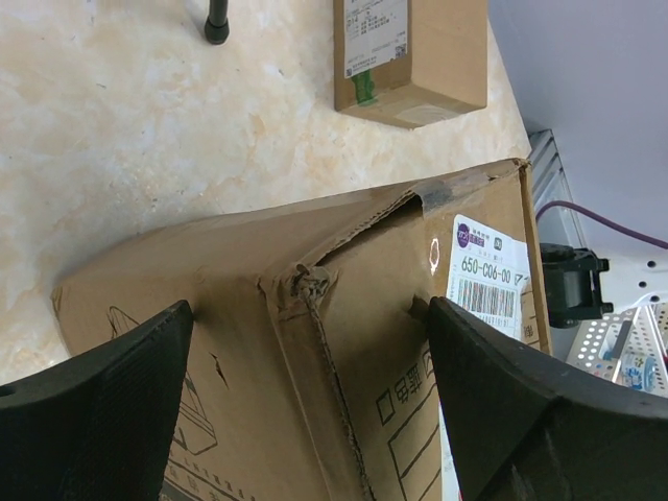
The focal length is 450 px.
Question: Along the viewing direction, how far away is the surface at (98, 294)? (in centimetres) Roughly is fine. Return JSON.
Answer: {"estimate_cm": 22}

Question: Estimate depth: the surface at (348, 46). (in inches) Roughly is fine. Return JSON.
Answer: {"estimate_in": 17}

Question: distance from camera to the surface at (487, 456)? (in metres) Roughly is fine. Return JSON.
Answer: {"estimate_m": 0.10}

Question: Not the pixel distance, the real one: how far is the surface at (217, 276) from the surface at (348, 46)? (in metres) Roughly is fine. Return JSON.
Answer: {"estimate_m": 0.36}

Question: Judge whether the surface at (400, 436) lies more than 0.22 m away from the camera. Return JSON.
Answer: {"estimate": false}

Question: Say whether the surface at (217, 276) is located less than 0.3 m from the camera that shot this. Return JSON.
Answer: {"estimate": true}

